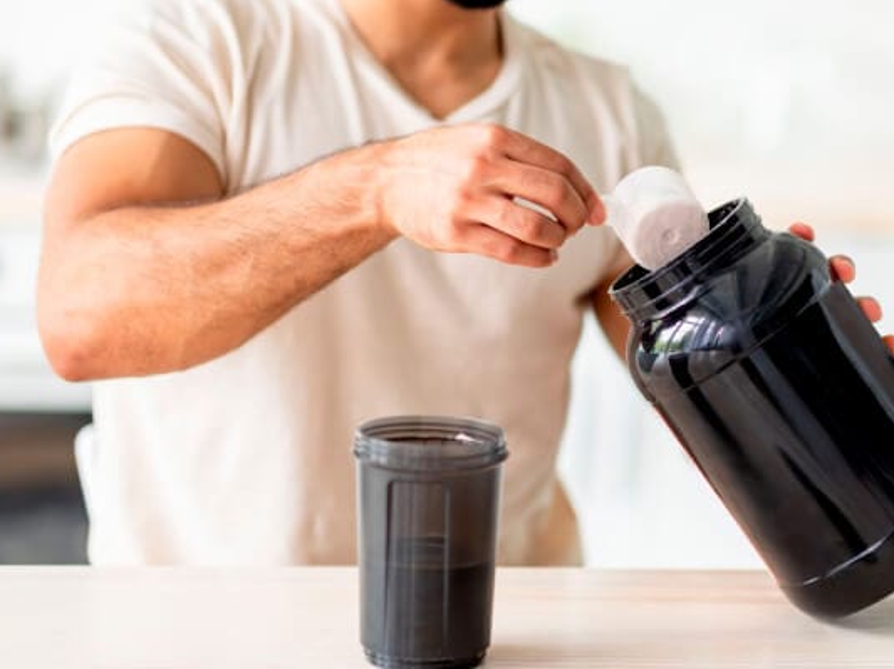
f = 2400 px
- Camera distance of the white scoop seen at <656, 215> (meters)? Digits only.
= 1.37
- How long would a straight line from the black protein container seen at <799, 414> to the white scoop seen at <656, 215> be (meters)? Digits only.
= 0.15
- Given the black protein container seen at <799, 414> and the surface at <436, 14>, return the one closer to the camera.
= black protein container seen at <799, 414>
- Please tell me the depth of the surface at <544, 321> as seen from the camera. Report lengths in meters. Digits only.
= 2.01
- Estimate, in the real 3D scene, the distance from the surface at <750, 480> to the surface at <440, 517>. Report lengths in meters. Digits only.
= 0.19
